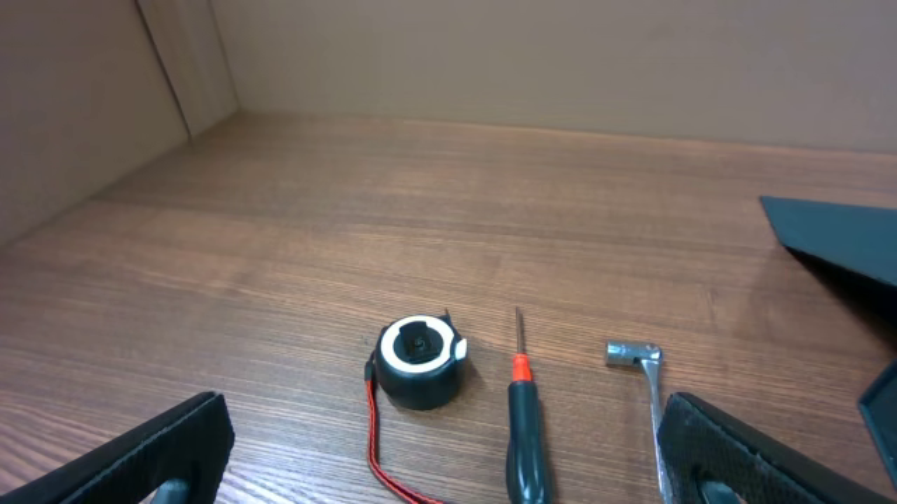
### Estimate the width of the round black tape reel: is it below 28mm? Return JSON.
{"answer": false}

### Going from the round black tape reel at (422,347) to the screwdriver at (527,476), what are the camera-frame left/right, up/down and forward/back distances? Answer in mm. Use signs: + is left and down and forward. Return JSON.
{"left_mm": -54, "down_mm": 52, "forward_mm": -54}

